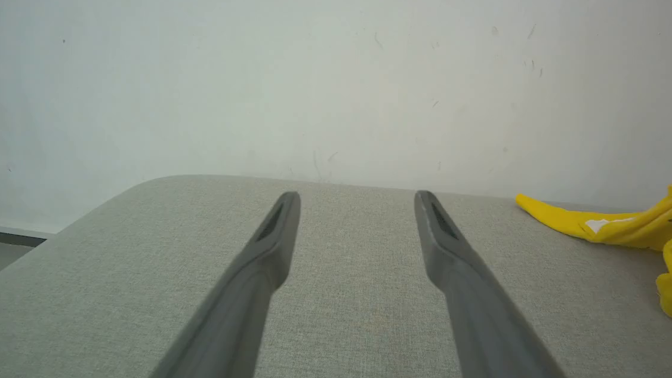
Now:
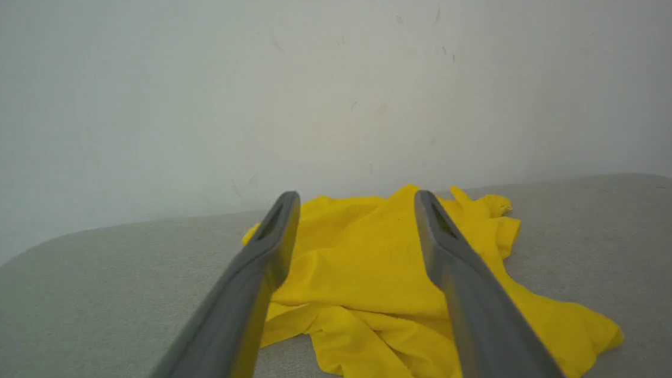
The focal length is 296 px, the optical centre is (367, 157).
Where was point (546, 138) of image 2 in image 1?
[623, 166]
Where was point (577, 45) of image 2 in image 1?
out of view
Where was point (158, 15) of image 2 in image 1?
[284, 4]
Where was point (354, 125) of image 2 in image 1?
[431, 122]
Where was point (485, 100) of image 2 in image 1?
[565, 118]
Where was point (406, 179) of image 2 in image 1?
[470, 182]
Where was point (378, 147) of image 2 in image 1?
[450, 146]
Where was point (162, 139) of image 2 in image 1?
[265, 109]
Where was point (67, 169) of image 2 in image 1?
[186, 122]
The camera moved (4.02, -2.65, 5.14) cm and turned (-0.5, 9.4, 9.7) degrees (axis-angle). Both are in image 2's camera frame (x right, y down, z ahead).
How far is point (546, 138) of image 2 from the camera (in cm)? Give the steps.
Match in image 1: (623, 166)
Lens distortion: too large to triangulate
Depth ≈ 62.4 cm
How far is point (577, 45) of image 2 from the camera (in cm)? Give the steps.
Match in image 1: out of view, so can't triangulate
Depth ≈ 54.5 cm
